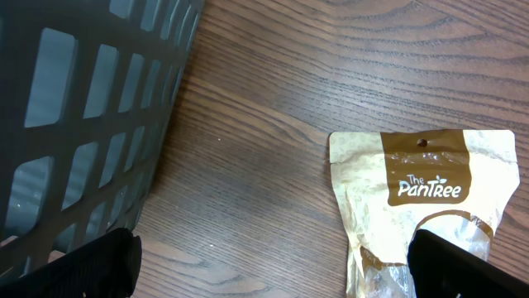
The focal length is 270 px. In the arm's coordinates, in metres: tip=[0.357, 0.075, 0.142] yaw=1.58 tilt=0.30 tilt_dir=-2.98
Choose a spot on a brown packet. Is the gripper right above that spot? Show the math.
Brown packet: pixel (431, 180)
Spot straight below the gripper: (272, 160)
Offset right in the picture: about 0.129 m
Offset up in the picture: about -0.010 m
Picture right, in the arm's axes = (cos(yaw), sin(yaw)) = (cos(1.58), sin(1.58)) = (-0.009, 1.000)
Picture up, in the arm's axes = (-sin(yaw), cos(yaw)) = (-1.000, -0.009)
Move = offset right * picture right + offset up * picture up = 0.129 * (-0.009, 1.000) + (-0.010) * (-1.000, -0.009) = (0.009, 0.129) m
New position = tip + move = (0.357, 0.075) + (0.009, 0.129) = (0.366, 0.204) m
Distance to move = sqrt(0.009^2 + 0.129^2) = 0.129 m
Lined up (within 0.02 m)? 0.129 >= 0.02, so no
